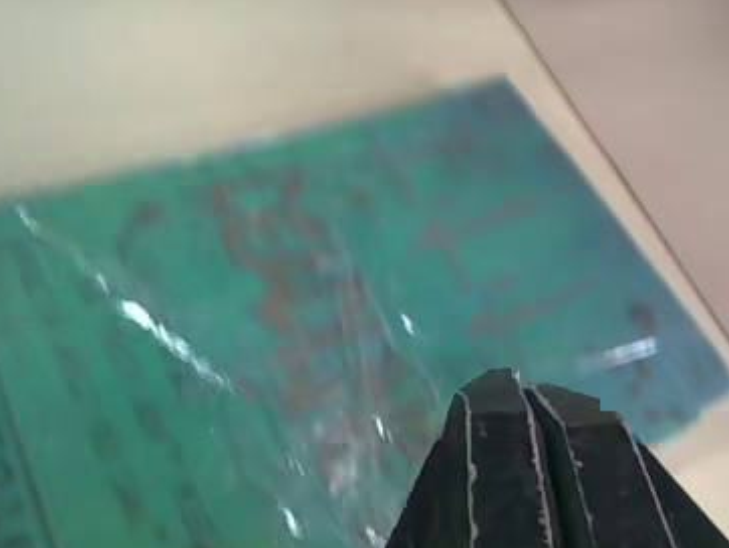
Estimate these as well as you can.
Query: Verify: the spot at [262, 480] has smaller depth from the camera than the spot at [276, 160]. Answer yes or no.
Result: Yes
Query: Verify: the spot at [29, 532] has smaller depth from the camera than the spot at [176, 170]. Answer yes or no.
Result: Yes
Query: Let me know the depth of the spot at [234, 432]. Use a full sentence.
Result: The camera's distance to the spot at [234, 432] comes out to 0.232 m.
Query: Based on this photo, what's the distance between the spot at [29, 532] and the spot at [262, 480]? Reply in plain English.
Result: Straight-line distance, the spot at [29, 532] to the spot at [262, 480]: 0.059 m.
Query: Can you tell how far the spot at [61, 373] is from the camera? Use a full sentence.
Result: Seen from the camera, the spot at [61, 373] lies at a depth of 0.237 m.
